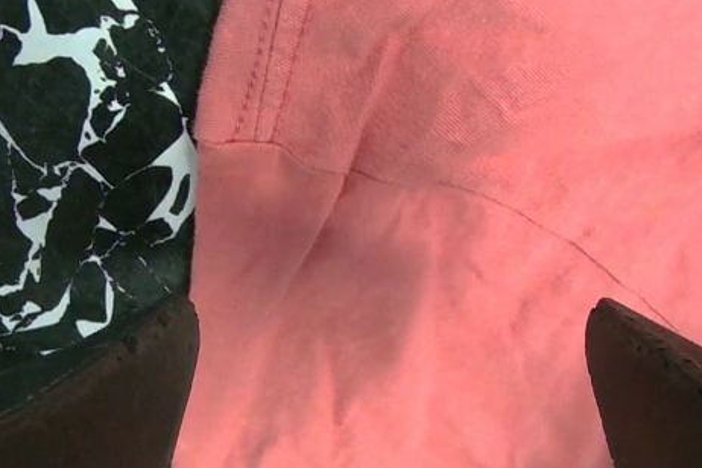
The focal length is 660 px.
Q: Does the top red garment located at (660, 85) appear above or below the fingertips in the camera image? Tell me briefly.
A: In the camera image, the top red garment located at (660, 85) is above the fingertips.
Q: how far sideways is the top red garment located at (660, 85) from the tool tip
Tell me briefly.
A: Maybe 7.1 cm right.
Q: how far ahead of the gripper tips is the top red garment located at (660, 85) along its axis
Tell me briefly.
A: 5.9 cm.
